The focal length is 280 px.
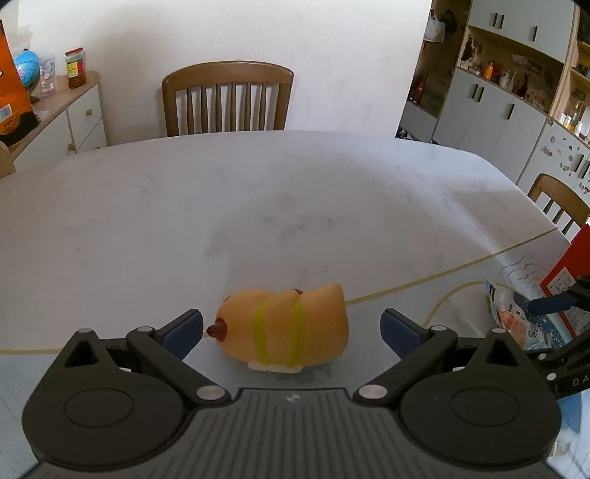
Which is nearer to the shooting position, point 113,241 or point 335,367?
point 335,367

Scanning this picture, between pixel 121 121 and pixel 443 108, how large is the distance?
8.222 ft

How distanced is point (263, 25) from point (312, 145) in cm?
70.0

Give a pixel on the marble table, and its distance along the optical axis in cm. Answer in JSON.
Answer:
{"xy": [258, 192], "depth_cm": 29.0}

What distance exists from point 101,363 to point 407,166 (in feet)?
1.433

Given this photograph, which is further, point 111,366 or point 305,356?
point 305,356

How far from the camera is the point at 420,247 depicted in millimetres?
263

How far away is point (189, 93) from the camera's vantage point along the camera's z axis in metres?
0.752

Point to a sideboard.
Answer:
[70, 118]

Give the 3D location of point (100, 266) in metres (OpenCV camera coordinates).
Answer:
(-0.164, 0.018, 0.193)

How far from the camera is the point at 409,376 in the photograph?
0.208 feet

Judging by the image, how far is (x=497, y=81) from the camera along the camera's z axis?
5.148ft

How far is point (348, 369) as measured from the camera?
0.546ft

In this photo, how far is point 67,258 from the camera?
0.191 m

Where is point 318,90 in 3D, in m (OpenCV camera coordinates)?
(0.100, -0.612, 0.965)

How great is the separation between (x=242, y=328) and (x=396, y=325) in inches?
2.89

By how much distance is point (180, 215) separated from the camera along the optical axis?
249 millimetres

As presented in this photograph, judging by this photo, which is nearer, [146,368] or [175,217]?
[146,368]

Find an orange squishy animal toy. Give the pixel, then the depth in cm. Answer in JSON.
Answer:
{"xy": [286, 326], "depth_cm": 12.6}

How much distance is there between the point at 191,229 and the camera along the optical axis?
0.238m

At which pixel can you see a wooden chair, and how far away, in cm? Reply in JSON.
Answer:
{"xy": [227, 100], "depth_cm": 86.3}
